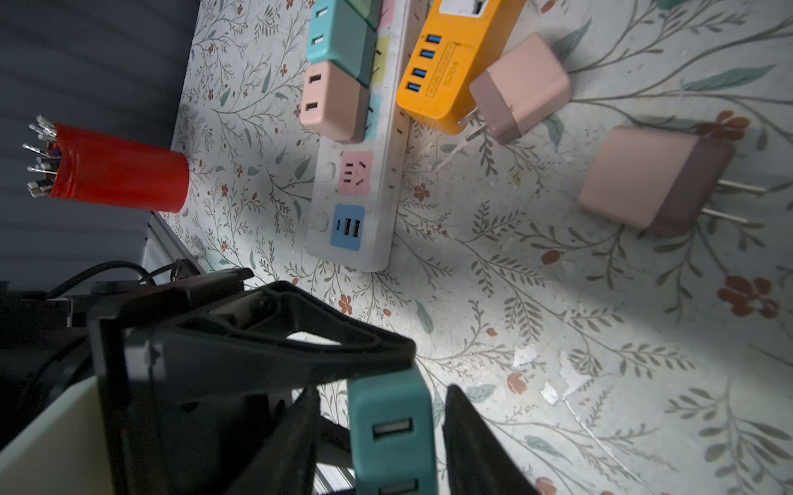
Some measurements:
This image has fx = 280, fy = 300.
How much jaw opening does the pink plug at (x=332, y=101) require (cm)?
5.1cm
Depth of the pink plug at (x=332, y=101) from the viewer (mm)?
194mm
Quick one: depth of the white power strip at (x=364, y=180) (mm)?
224mm
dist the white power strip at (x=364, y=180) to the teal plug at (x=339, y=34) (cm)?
9.4cm
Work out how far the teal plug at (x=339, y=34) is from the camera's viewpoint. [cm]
19.2cm
